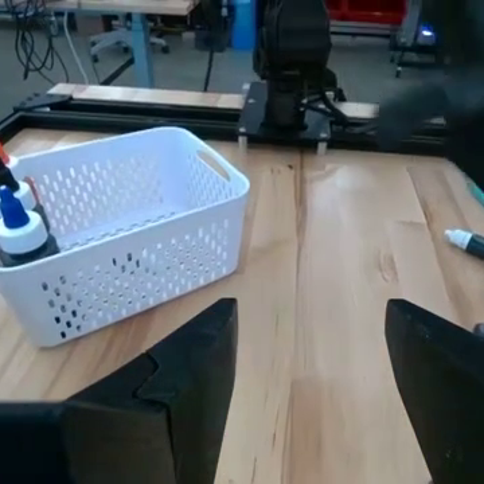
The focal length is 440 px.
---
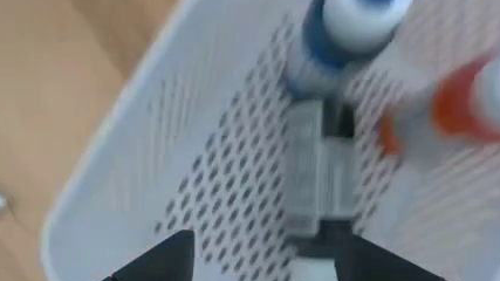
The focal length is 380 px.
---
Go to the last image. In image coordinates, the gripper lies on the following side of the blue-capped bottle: left.
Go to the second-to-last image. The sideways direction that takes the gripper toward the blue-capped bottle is left.
